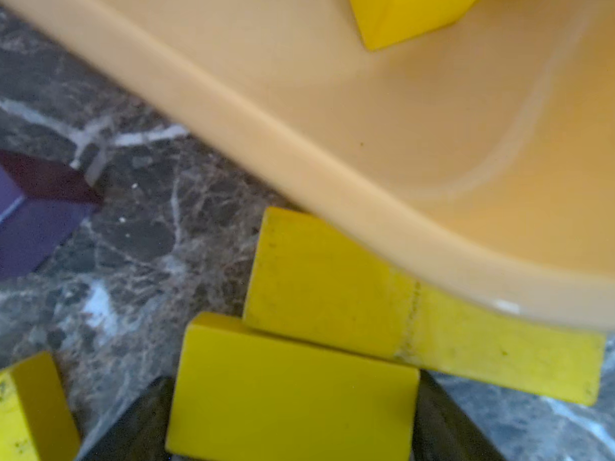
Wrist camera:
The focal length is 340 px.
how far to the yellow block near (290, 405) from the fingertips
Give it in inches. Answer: approx 0.5in
